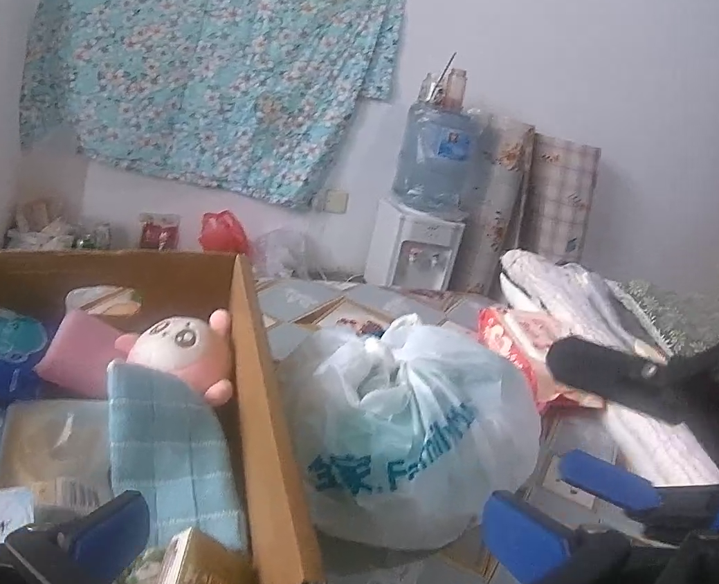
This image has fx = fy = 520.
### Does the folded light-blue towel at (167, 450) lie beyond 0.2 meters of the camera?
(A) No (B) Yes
B

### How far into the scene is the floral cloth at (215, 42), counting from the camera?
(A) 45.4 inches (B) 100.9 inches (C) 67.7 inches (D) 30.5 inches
C

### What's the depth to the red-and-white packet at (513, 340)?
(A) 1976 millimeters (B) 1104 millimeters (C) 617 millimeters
C

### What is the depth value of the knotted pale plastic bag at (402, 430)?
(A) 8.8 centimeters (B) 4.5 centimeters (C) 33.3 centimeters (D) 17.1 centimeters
C

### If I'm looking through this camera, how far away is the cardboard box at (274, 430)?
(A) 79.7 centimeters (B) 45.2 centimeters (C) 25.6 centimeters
C

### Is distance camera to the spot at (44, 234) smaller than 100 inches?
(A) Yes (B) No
A

